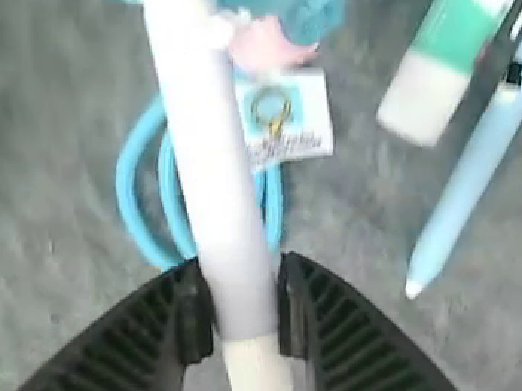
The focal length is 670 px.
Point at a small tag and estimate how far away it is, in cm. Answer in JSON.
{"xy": [284, 107], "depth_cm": 20.7}
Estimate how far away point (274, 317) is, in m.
0.13
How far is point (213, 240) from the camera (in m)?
0.13
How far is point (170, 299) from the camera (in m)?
0.12
